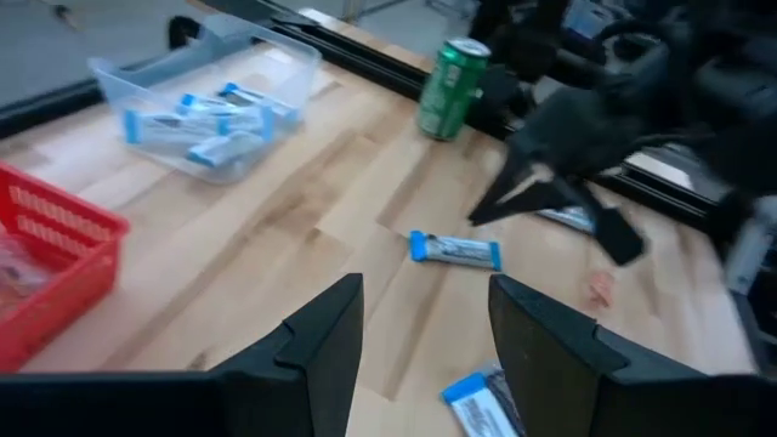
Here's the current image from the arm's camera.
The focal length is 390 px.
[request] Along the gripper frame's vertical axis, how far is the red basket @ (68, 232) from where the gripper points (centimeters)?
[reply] It's 4.0cm down.
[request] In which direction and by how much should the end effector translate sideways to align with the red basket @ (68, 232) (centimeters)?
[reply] Roughly 22.7cm to the left.
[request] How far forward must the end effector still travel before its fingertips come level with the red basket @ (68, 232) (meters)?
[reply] Approx. 0.145m.
